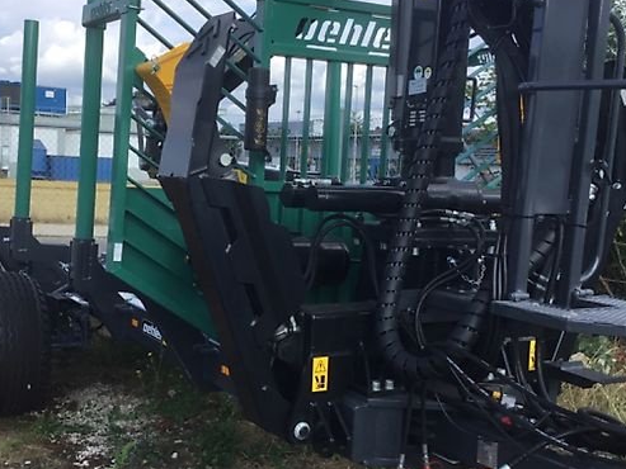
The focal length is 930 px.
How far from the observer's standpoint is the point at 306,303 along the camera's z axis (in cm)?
387

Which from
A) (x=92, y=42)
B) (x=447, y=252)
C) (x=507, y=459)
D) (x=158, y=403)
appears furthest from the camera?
(x=158, y=403)

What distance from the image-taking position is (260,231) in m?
3.59

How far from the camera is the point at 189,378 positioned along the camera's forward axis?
472 centimetres

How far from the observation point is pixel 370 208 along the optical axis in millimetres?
4174

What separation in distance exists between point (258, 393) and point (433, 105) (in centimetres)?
133

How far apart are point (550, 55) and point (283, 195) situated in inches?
60.3

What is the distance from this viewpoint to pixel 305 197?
4.11 m

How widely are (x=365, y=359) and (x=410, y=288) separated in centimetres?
43

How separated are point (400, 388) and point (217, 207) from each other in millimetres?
1020

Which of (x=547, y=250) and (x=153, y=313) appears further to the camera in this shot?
(x=153, y=313)

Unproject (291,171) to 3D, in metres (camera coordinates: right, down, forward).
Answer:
(-0.12, -0.34, 5.02)

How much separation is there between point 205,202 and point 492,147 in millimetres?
2248

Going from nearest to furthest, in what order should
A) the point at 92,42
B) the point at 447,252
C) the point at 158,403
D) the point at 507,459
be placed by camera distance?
the point at 507,459 → the point at 447,252 → the point at 92,42 → the point at 158,403

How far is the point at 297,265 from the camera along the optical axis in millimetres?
3672

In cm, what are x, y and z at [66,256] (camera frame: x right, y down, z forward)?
(-171, 15, 638)

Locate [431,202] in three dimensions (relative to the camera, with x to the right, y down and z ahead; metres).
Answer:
(0.51, -0.14, 4.06)

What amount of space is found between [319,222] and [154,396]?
2.48 meters

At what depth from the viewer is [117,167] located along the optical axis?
4.38 meters

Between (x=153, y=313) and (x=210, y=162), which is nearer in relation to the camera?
(x=210, y=162)

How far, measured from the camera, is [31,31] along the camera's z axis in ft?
20.0

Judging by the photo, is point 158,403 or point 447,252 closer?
point 447,252

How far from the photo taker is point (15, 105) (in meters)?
7.45
